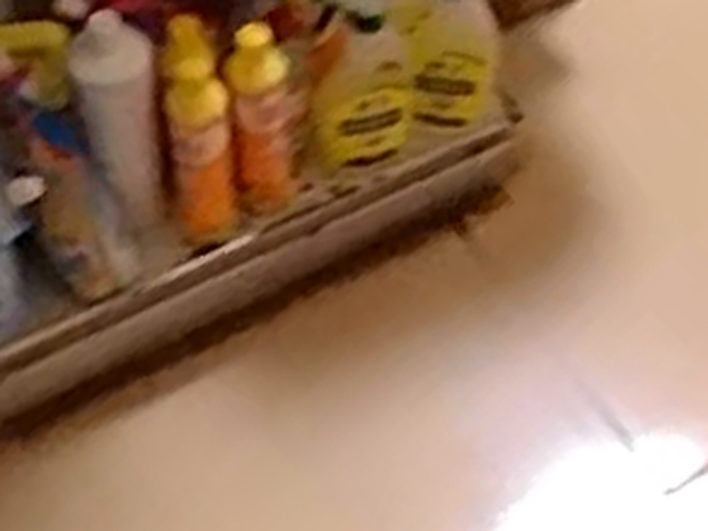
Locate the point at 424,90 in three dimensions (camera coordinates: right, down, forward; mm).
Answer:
(70, -177, 1485)

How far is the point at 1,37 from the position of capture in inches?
51.73

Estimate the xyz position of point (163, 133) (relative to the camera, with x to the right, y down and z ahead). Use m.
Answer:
(-0.179, -0.124, 1.370)

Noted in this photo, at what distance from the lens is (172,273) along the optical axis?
1510mm

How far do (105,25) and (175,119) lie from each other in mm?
116

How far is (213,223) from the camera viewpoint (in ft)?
4.831

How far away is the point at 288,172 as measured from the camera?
147.1cm

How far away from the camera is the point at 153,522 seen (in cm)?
162.9

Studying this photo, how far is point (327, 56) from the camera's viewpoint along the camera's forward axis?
141.2 centimetres

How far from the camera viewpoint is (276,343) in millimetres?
1698

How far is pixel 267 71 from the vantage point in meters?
1.334

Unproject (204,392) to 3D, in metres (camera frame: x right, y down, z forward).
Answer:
(-0.169, 0.140, 1.666)

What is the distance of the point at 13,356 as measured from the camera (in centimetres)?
141.9

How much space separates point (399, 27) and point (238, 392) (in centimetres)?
48.8
